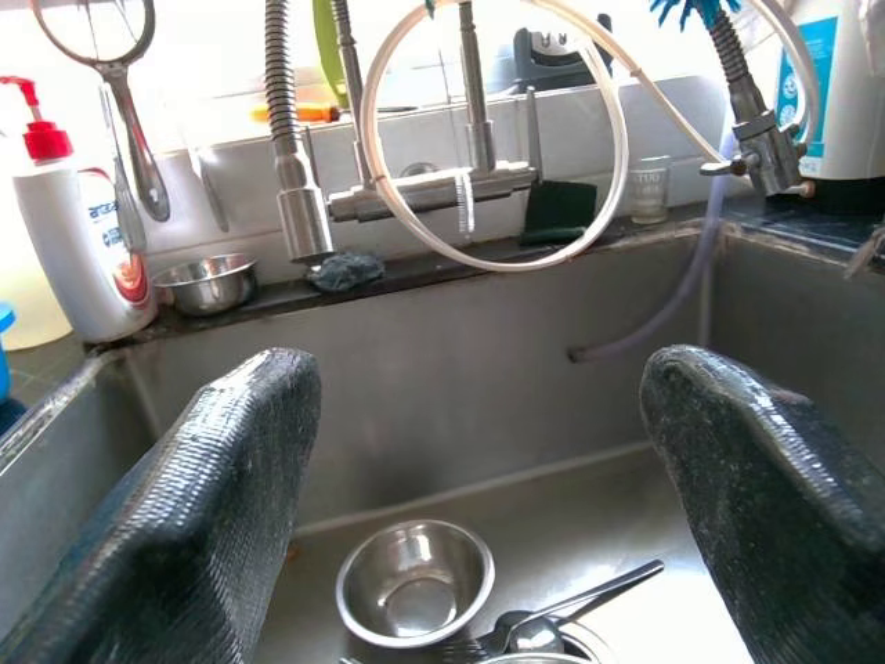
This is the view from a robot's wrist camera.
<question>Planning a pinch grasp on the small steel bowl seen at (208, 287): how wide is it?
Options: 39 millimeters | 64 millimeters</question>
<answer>64 millimeters</answer>
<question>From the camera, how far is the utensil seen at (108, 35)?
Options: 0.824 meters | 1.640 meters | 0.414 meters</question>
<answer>0.414 meters</answer>
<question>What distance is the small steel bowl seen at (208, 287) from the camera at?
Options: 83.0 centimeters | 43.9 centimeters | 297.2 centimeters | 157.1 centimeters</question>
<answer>43.9 centimeters</answer>
